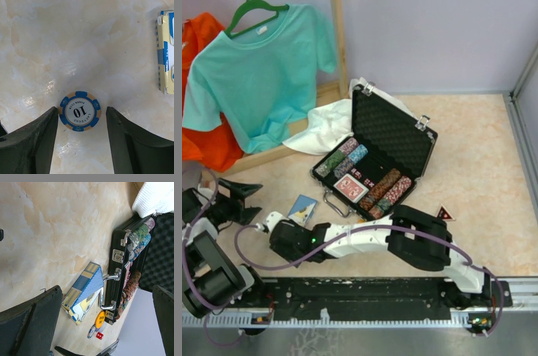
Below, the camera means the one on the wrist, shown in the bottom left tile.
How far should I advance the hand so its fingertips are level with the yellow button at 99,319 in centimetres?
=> 9.1 centimetres.
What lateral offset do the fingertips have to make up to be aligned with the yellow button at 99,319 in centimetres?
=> Left 2.0 centimetres.
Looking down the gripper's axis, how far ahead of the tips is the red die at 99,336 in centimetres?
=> 7.1 centimetres.
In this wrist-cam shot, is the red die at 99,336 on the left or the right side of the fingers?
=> Left.
